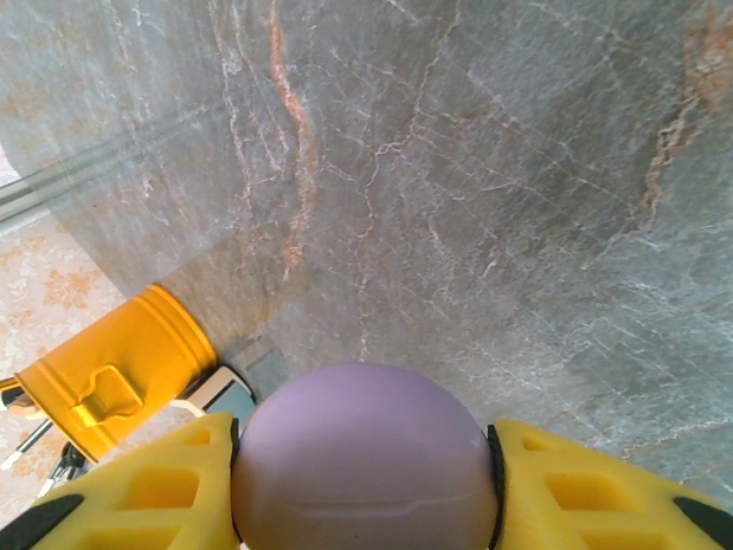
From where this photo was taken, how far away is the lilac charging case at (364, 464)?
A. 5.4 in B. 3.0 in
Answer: B. 3.0 in
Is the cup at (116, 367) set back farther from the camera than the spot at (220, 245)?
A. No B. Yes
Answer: B. Yes
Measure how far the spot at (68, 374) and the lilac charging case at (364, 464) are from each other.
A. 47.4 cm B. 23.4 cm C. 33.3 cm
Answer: C. 33.3 cm
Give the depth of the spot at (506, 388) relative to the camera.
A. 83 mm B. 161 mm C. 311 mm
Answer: B. 161 mm
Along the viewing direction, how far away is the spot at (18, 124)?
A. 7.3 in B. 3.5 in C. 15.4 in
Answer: C. 15.4 in
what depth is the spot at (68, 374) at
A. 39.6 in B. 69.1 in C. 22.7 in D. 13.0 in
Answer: D. 13.0 in
